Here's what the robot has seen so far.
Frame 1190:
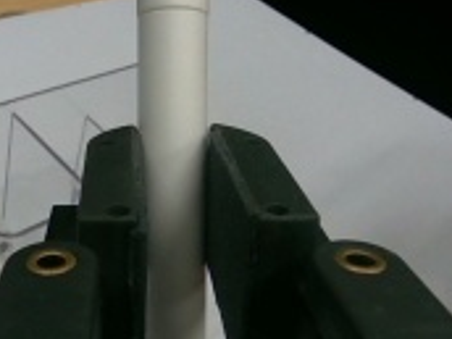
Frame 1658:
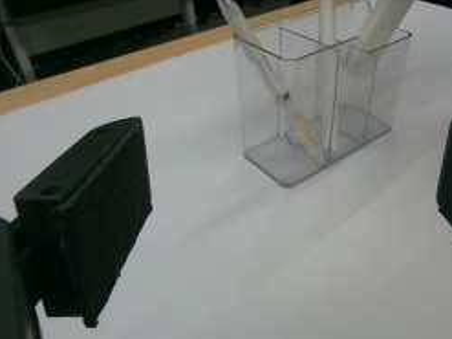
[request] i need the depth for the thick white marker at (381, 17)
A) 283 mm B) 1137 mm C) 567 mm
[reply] A
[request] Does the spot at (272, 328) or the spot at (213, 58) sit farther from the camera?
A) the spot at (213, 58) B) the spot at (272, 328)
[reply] A
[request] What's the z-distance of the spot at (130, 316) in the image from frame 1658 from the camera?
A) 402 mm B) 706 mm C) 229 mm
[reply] C
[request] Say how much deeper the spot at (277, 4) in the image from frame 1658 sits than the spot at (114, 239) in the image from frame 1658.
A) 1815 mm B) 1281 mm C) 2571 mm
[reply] C
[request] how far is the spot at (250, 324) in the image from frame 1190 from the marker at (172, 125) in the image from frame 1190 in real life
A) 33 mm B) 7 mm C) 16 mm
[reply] A
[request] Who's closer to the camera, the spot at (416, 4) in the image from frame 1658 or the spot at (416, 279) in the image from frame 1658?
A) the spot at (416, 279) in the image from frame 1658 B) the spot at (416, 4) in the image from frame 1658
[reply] A
